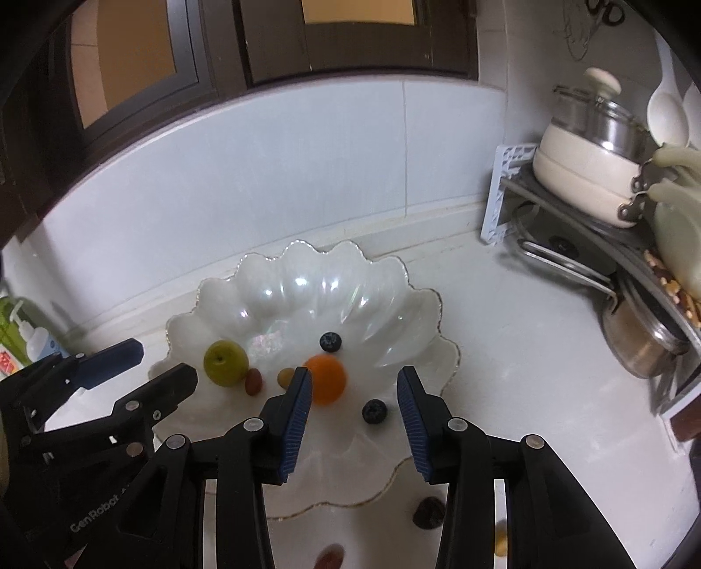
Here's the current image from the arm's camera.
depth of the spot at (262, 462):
6.2 cm
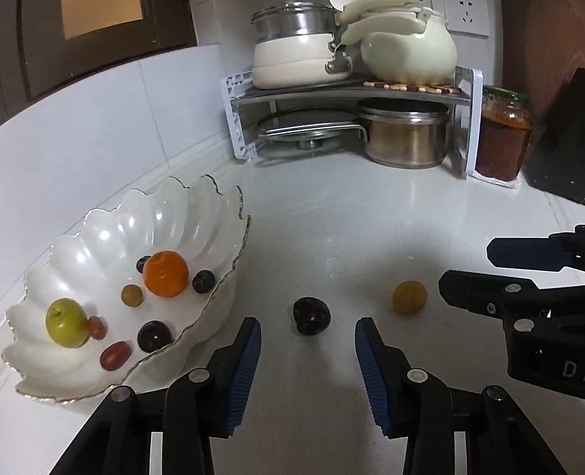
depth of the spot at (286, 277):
24.7 cm
